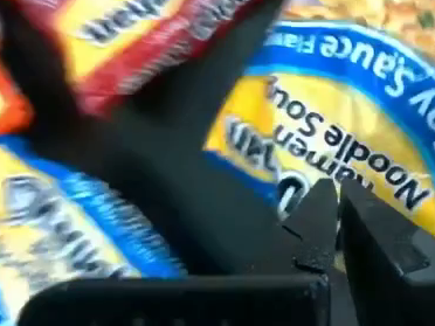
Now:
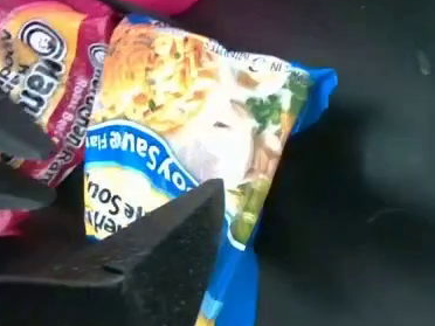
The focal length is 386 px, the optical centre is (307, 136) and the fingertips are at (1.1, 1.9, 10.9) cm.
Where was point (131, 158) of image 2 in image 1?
[358, 75]
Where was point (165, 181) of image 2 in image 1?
[414, 115]
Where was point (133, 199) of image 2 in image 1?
[345, 123]
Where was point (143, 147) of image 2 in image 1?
[386, 66]
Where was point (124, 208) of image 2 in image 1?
[326, 131]
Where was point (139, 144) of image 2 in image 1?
[381, 61]
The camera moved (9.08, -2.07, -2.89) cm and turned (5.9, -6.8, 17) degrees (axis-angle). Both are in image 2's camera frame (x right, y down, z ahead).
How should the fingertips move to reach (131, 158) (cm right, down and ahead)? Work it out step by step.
Same point in image 1: (358, 75)
Lens distortion: small
Without the rotation = (358, 75) rotated by (-5.9, 6.8, -17) degrees = (389, 95)
Parallax in x = 389 − 131 = 258 px
Pixels from centre = 389 − 307 = 82 px
Depth = (focal length × move right − pixels from centre × move ahead) ÷ parallax = (386 × 9.08 − 82 × (-2.89)) ÷ 258 = (3504.88 − (-236.98)) ÷ 258 = 3741.86 ÷ 258 = 14.5 cm
Right of the camera = (x − centre x) × depth ÷ focal length = (131 − 307) × 14.5 ÷ 386 = -6.6 cm
Down from the camera = (y − centre y) × depth ÷ focal length = (158 − 136) × 14.5 ÷ 386 = 0.8 cm
From the fingertips = (right, down, depth) − fingertips = (-6.6, 0.8, 14.5) − (1.1, 1.9, 10.9) = (-7.7, -1.1, 3.6) cm
Between the fingers? no
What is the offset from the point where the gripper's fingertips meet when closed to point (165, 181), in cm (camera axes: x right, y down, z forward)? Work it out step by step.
Same point in image 1: (414, 115)
Lens distortion: small
Without the rotation = (414, 115) rotated by (-5.9, 6.8, -17) degrees = (459, 116)
Parallax in x = 459 − 165 = 294 px
Pixels from centre = 459 − 307 = 152 px
Depth = (focal length × move right − pixels from centre × move ahead) ÷ parallax = (386 × 9.08 − 152 × (-2.89)) ÷ 294 = (3504.88 − (-439.28)) ÷ 294 = 3944.16 ÷ 294 = 13.4 cm
Right of the camera = (x − centre x) × depth ÷ focal length = (165 − 307) × 13.4 ÷ 386 = -4.9 cm
Down from the camera = (y − centre y) × depth ÷ focal length = (181 − 136) × 13.4 ÷ 386 = 1.6 cm
From the fingertips = (right, down, depth) − fingertips = (-4.9, 1.6, 13.4) − (1.1, 1.9, 10.9) = (-6.0, -0.3, 2.5) cm
Between the fingers? no
